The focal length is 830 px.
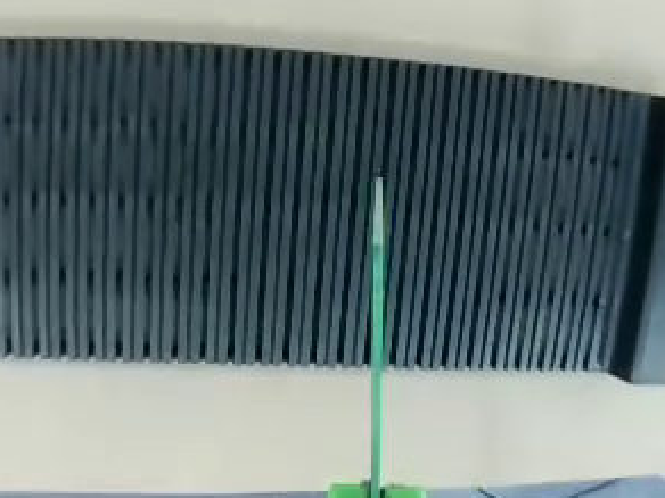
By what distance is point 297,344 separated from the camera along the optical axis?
18.24 inches

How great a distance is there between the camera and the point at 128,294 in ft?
1.45

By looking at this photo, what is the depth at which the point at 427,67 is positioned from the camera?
1.457 ft

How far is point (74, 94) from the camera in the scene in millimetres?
413

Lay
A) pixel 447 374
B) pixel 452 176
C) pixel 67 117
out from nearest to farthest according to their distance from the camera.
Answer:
pixel 67 117, pixel 452 176, pixel 447 374

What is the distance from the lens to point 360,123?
0.45 meters

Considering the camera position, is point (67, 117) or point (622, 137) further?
point (622, 137)

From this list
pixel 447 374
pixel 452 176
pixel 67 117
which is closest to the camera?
pixel 67 117

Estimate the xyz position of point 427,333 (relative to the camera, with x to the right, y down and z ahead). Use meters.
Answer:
(0.055, 0.049, 0.473)

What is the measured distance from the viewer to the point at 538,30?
469mm

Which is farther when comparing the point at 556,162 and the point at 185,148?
the point at 556,162

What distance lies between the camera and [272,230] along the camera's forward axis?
0.45 metres

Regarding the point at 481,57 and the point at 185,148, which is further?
the point at 481,57

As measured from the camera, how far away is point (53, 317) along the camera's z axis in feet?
1.43

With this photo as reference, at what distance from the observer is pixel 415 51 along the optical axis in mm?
460

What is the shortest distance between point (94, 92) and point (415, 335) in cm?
22.8

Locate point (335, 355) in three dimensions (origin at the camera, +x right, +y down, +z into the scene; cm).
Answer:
(0.2, 6.2, 46.9)

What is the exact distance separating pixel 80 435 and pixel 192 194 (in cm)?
16.7

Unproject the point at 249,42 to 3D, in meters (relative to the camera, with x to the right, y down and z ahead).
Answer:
(-0.047, -0.116, 0.444)

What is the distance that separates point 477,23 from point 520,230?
12.5 cm

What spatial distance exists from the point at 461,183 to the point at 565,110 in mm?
77

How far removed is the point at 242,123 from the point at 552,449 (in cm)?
30.1

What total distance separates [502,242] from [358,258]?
0.281 ft
